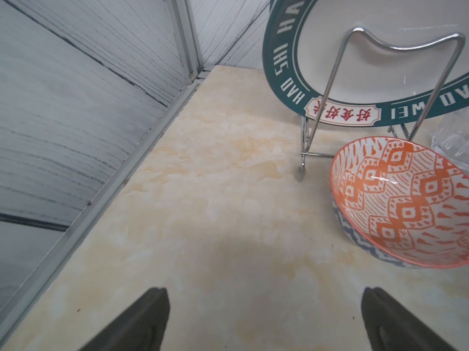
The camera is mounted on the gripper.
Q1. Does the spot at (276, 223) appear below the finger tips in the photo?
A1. no

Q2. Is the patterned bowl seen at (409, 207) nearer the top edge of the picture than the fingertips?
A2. yes

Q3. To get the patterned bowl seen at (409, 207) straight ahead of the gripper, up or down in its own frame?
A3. down

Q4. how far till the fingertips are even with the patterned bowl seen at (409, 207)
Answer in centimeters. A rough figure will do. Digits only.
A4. 11

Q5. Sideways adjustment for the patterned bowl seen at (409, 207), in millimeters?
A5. right by 145

